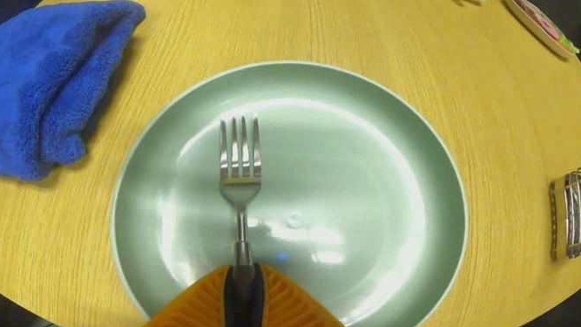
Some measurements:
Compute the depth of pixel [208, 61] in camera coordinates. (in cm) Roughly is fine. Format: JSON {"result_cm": 19}
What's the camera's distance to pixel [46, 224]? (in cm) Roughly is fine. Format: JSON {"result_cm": 13}
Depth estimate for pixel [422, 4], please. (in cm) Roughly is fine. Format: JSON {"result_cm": 27}
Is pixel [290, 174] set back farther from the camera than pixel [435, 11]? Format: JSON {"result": false}
